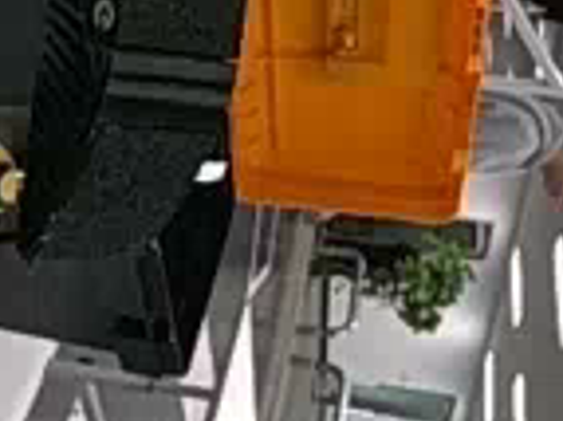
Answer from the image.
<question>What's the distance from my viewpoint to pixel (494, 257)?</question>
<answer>~958.2 centimeters</answer>
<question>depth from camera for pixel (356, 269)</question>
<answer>~960.4 centimeters</answer>
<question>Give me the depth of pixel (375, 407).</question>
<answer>~992.2 centimeters</answer>
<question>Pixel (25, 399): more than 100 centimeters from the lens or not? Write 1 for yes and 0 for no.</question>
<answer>0</answer>
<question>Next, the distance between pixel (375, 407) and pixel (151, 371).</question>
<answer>~964.2 centimeters</answer>
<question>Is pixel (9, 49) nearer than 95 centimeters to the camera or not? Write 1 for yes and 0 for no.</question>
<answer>1</answer>
